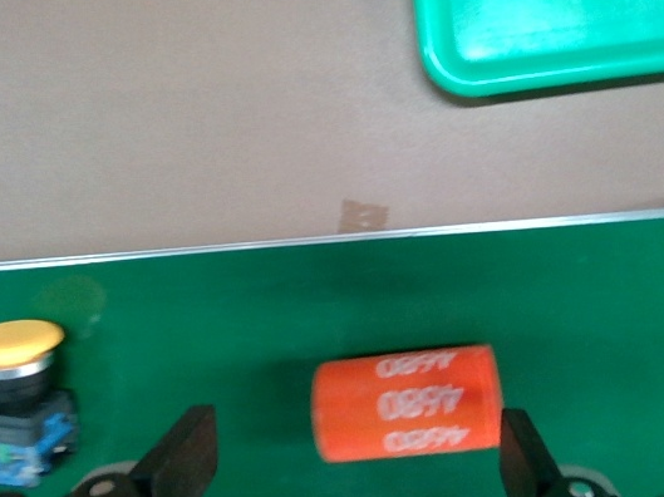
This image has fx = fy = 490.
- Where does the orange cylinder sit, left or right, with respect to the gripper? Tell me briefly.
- Going by the photo, right.
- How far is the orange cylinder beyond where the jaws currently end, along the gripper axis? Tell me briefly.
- It's 3.7 centimetres.
